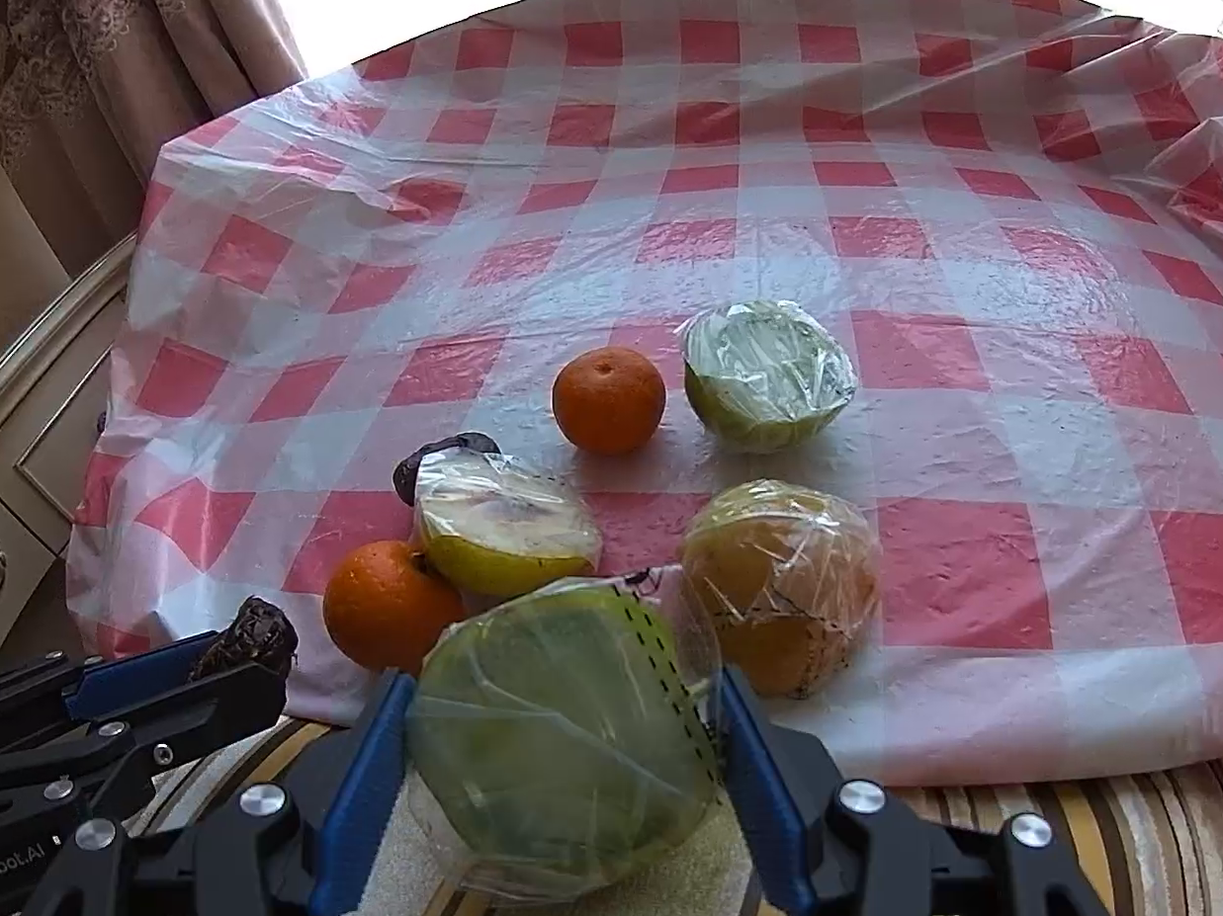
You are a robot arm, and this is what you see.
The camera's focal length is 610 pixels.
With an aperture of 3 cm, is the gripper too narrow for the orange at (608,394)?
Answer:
yes
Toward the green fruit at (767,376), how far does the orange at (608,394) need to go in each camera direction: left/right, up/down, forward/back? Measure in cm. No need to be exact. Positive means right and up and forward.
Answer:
(5, 0, -2)
